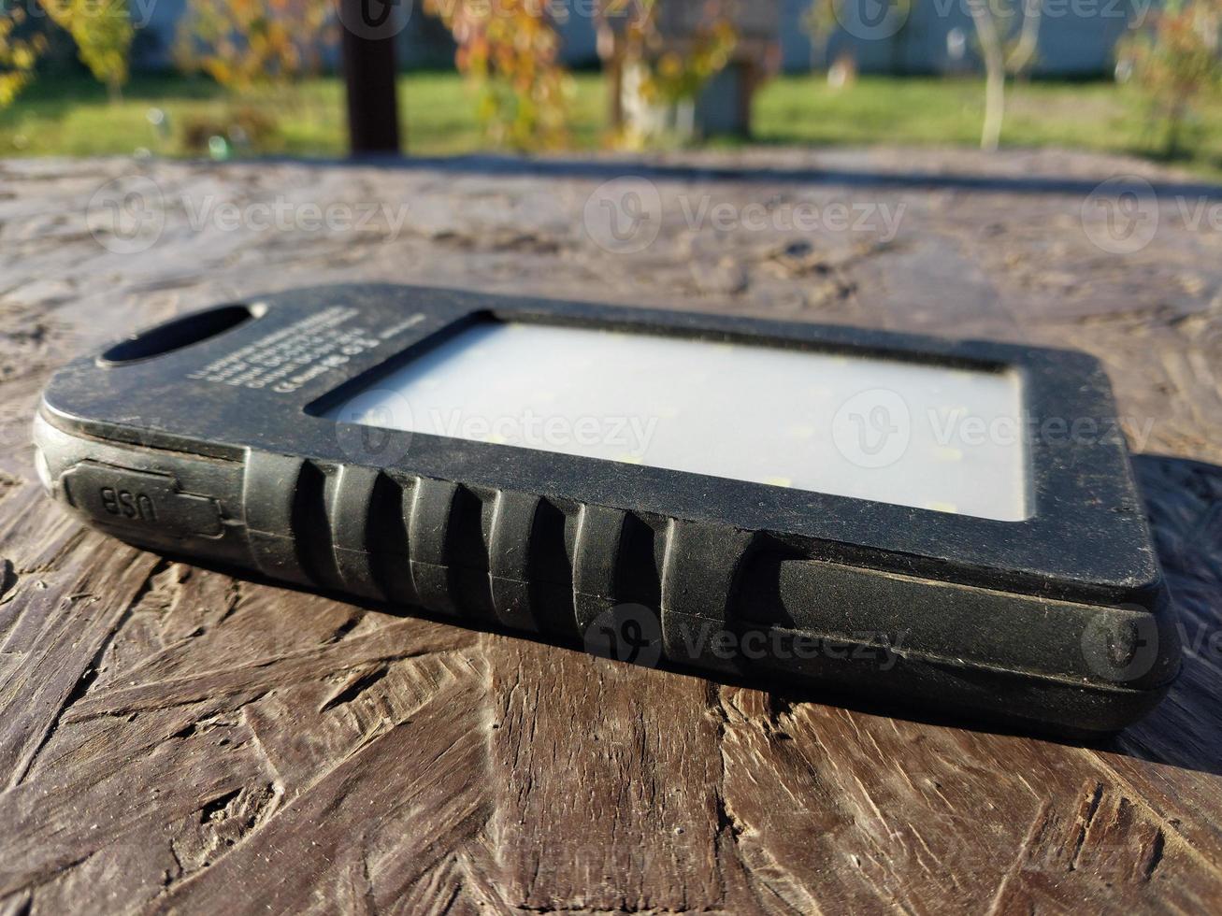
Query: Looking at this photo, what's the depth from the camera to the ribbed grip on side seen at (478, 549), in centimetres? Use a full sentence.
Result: The ribbed grip on side seen at (478, 549) has a depth from the camera of 16.5 centimetres.
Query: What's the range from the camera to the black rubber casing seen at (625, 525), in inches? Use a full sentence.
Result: From where the picture was taken, the black rubber casing seen at (625, 525) is about 6.3 inches away.
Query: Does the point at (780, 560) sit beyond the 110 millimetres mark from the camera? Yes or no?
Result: Yes
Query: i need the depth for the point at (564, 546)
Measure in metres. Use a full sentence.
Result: The camera is separated from the point at (564, 546) by 0.162 metres.
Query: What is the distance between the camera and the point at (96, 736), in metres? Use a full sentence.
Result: The camera is separated from the point at (96, 736) by 0.160 metres.
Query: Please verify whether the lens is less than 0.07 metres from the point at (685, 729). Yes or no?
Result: No
